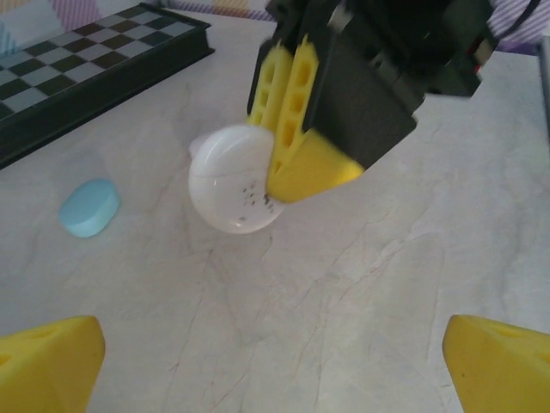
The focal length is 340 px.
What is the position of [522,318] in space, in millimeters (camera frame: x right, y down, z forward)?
(186, 82, 247)

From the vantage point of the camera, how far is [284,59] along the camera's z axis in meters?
0.149

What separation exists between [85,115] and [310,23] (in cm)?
40.3

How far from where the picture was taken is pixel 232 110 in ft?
1.442

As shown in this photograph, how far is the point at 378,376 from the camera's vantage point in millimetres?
227

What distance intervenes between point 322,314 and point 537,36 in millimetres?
596

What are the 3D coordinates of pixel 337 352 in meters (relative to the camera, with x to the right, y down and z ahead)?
(0.048, 0.103, 0.239)

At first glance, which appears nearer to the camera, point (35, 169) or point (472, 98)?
point (35, 169)

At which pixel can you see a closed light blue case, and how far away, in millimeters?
(90,207), 307 millimeters

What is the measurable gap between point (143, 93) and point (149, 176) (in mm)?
178

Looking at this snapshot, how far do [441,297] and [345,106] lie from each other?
201 mm

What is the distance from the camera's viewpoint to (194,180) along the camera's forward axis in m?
0.139

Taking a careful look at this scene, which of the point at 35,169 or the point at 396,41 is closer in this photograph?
the point at 396,41

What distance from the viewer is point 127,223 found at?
325mm

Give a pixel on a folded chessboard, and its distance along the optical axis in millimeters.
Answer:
(87, 60), 461 millimeters

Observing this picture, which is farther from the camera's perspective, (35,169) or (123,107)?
(123,107)

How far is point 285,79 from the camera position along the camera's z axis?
0.151 metres

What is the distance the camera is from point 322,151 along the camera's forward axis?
0.132 meters

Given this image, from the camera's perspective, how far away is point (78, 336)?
84 millimetres
